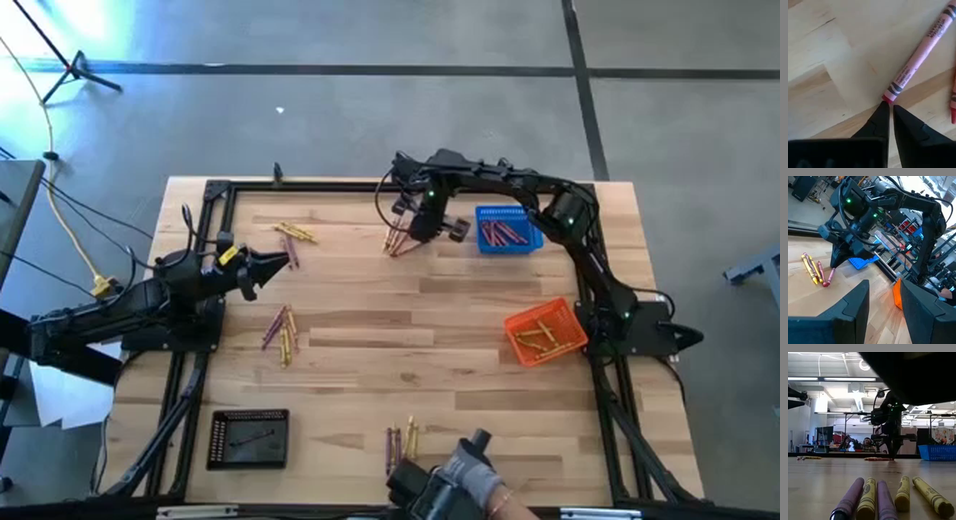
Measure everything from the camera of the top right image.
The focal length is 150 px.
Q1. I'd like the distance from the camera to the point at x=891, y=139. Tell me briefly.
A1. The point at x=891, y=139 sits 11.4 centimetres from the camera.

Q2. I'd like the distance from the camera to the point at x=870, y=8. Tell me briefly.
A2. The point at x=870, y=8 sits 9.8 centimetres from the camera.

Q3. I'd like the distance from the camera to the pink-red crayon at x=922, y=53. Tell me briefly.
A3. The pink-red crayon at x=922, y=53 sits 9.9 centimetres from the camera.

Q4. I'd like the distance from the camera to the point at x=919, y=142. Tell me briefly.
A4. The point at x=919, y=142 sits 5.8 centimetres from the camera.

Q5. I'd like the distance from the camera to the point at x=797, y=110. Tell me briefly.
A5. The point at x=797, y=110 sits 11.2 centimetres from the camera.

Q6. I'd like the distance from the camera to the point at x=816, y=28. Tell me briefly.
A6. The point at x=816, y=28 sits 10.1 centimetres from the camera.

